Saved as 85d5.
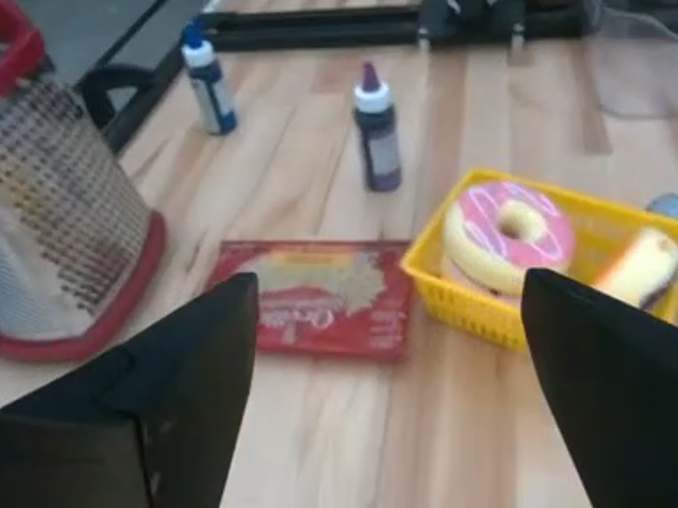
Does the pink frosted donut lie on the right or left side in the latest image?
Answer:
right
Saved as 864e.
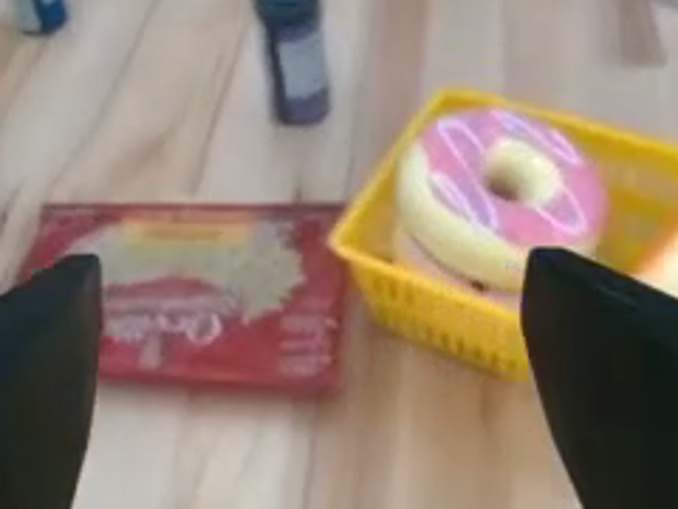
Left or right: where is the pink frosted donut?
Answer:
right
